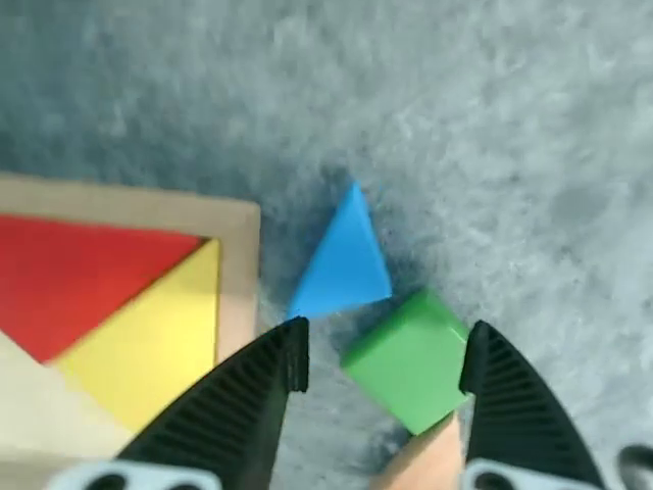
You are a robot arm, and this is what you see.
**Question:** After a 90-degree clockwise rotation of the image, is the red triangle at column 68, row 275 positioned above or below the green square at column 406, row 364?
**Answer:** Above

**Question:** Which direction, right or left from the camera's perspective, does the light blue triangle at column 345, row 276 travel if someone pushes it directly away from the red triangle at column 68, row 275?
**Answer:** Right

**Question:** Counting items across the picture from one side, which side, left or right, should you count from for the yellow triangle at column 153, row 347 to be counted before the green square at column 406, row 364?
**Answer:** Left

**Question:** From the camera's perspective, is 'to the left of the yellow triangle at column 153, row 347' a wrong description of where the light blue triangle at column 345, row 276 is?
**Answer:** Yes

